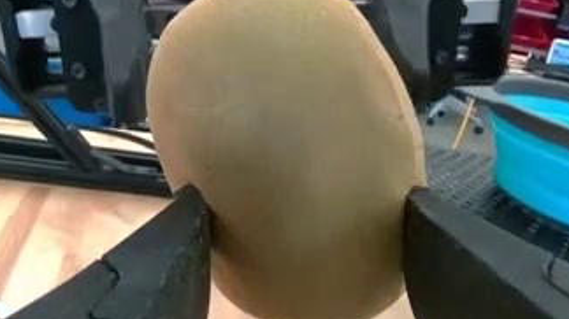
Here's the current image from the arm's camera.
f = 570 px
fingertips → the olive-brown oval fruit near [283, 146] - 0.7 inches
